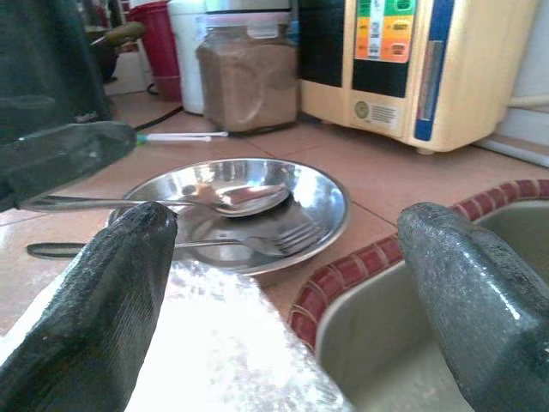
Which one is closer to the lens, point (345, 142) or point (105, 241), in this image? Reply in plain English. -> Weighing point (345, 142) against point (105, 241) for camera distance, the nearer is point (105, 241).
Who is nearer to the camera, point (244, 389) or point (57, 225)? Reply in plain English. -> Of point (244, 389) and point (57, 225), the one in front from the camera's view is point (244, 389).
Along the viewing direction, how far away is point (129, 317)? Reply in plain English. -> Relative to the camera, point (129, 317) sits at a depth of 7 cm.
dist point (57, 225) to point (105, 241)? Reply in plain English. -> The actual distance between point (57, 225) and point (105, 241) is close to 25 cm.
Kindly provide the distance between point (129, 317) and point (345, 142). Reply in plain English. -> Measured point to point, point (129, 317) and point (345, 142) are 39 cm apart.
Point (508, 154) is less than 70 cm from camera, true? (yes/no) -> yes
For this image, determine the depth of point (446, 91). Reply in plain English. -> From the viewpoint of this photo, point (446, 91) is 30 cm away.
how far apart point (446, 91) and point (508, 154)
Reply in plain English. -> The real-world distance between point (446, 91) and point (508, 154) is approximately 12 cm.
